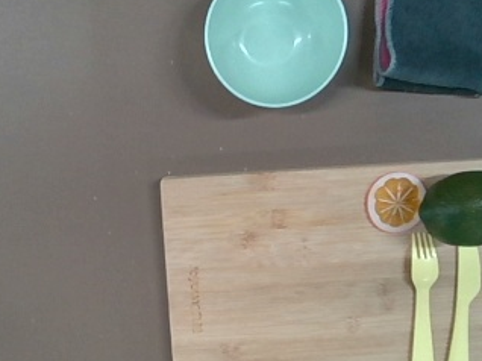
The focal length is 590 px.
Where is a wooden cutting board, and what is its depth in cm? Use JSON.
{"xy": [305, 287], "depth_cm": 57.2}
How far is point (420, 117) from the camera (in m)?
0.56
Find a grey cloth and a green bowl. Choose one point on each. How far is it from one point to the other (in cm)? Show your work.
Grey cloth: pixel (441, 11), depth ≈ 51.7 cm
Green bowl: pixel (275, 34), depth ≈ 52.8 cm
Offset in the image plane ≈ 14.7 cm
Depth offset = 52.8 - 51.7 = 1.1 cm
Straight-line distance = sqrt(offset in the image plane^2 + depth offset^2) = sqrt(14.7^2 + 1.1^2) = 14.7 cm
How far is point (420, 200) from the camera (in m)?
0.55
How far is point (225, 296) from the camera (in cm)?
57.5
